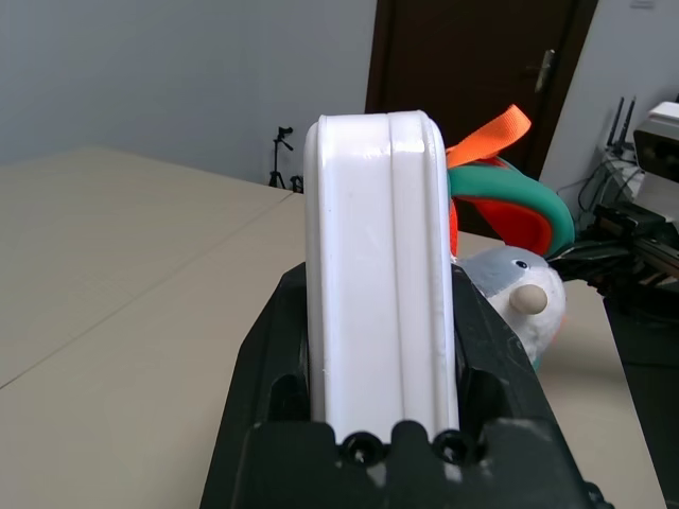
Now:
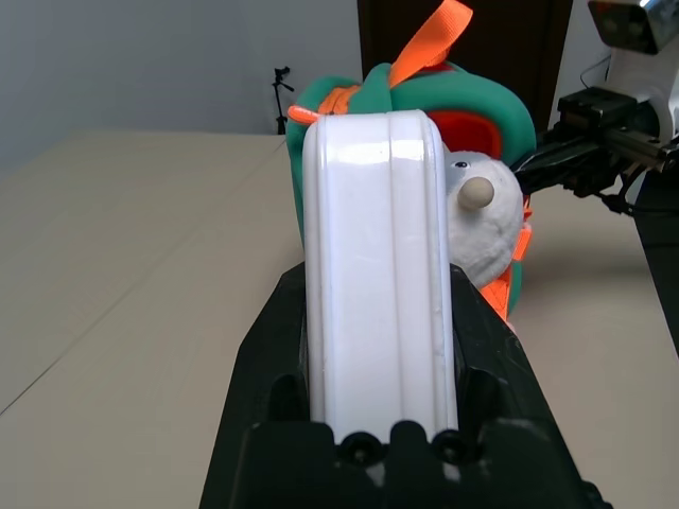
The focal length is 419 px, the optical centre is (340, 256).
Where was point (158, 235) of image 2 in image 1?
[158, 254]
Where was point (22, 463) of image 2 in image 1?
out of view
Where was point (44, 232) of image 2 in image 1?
[36, 227]
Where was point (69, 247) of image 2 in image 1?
[62, 247]
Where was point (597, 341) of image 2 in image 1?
[580, 435]
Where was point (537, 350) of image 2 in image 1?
hidden
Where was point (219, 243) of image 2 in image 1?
[219, 273]
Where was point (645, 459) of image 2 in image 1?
out of view
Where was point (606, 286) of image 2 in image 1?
[586, 384]
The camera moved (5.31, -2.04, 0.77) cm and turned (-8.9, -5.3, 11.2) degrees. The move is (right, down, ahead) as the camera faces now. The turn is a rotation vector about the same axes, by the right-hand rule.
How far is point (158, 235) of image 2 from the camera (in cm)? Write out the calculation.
In image 1: (158, 254)
Lens distortion: small
Without the rotation = (158, 254) rotated by (8.9, 5.3, -11.2) degrees = (198, 221)
Parallax in x = 198 - 158 = 40 px
Pixels from centre = 198 - 340 = -142 px
Depth = (focal length * move right - pixels from centre * move ahead) / parallax = (419 * 5.31 - (-142) * 0.77) / 40 = (2224.89 - (-109.34)) / 40 = 2334.23 / 40 = 58.4 cm
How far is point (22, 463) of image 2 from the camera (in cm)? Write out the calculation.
In image 1: out of view, so can't triangulate
Estimated depth ~ 33.2 cm
